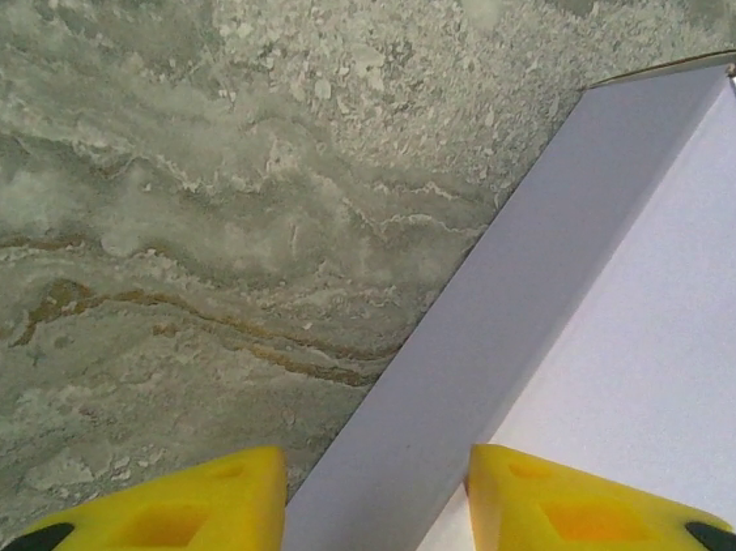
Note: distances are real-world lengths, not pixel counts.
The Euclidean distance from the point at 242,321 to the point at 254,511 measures 0.045 m.
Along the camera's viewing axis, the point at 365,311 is 0.123 m out.
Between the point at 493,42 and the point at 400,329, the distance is 0.075 m.
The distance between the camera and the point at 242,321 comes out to 0.109 m.
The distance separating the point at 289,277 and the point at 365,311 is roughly 0.021 m.
